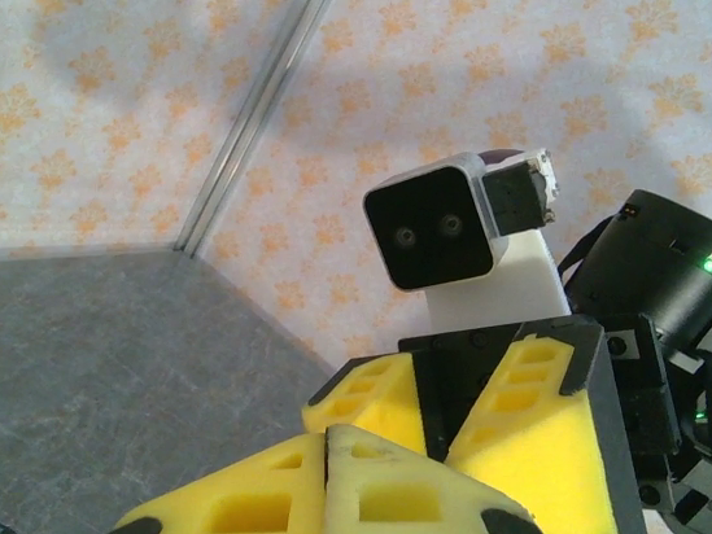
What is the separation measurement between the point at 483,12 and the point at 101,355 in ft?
2.041

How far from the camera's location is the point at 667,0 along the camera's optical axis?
1.961ft

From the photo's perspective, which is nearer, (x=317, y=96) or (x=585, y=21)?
(x=585, y=21)

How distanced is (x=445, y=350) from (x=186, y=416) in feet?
1.264

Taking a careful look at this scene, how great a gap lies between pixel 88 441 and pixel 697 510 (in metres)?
0.407

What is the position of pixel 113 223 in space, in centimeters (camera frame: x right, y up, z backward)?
(-34.1, 6.1, -69.7)

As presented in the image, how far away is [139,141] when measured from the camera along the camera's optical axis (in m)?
0.654

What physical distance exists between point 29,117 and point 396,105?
457 millimetres

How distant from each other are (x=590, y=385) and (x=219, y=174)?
764 mm

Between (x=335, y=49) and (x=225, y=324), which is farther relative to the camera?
(x=335, y=49)

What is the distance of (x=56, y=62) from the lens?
1.642 ft

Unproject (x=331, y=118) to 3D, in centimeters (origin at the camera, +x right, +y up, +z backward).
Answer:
(-3.7, 22.2, -75.9)

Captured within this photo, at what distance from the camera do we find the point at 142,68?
1.933 ft

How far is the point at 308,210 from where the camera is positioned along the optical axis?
0.786m

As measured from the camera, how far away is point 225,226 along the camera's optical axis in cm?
84.3

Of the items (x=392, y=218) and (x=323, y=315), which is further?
(x=323, y=315)

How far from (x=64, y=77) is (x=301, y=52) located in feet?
1.171

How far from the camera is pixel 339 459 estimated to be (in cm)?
7.7

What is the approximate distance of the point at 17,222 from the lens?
56.6 centimetres

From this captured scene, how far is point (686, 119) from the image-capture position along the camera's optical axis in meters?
0.600

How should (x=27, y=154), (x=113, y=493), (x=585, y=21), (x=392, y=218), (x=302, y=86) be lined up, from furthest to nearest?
1. (x=302, y=86)
2. (x=585, y=21)
3. (x=27, y=154)
4. (x=113, y=493)
5. (x=392, y=218)

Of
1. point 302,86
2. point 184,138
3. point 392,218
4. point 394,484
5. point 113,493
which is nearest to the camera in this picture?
point 394,484

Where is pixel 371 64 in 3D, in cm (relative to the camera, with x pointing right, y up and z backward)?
(2.2, 29.1, -73.1)
